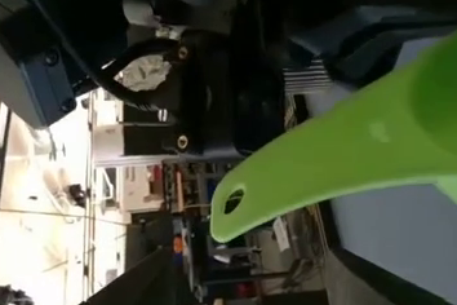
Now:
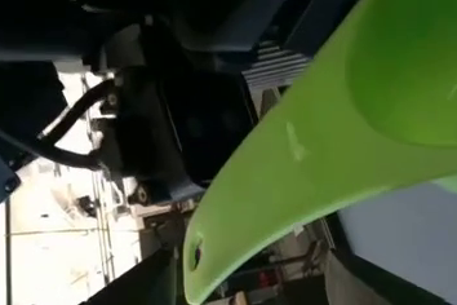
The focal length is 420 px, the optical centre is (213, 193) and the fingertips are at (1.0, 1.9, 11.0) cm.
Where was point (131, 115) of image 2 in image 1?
[197, 71]
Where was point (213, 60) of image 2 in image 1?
[283, 52]
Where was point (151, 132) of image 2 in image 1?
[207, 93]
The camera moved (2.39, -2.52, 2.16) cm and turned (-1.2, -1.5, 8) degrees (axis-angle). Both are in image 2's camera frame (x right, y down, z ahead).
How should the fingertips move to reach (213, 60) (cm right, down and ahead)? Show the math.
Same point in image 1: (283, 52)
Lens distortion: small
Corrected for the turn = (283, 52) rotated by (1.2, 1.5, -8) degrees = (274, 32)
Disparity in x = 274 − 213 = 61 px
Pixels from centre = 274 − 213 = 61 px
Depth = (focal length × move right − pixels from centre × move ahead) / disparity = (420 × 2.39 − 61 × 2.16) / 61 = (1003.8 − 131.76) / 61 = 872.04 / 61 = 14.3 cm
Right of the camera = (x − centre x) × depth / focal length = (213 − 213) × 14.3 / 420 = 0.0 cm
Down from the camera = (y − centre y) × depth / focal length = (60 − 193) × 14.3 / 420 = -4.5 cm
Offset = (right, down, depth) − fingertips = (0.0, -4.5, 14.3) − (1.0, 1.9, 11.0) = (-1.0, -6.4, 3.3) cm
Between the fingers? no
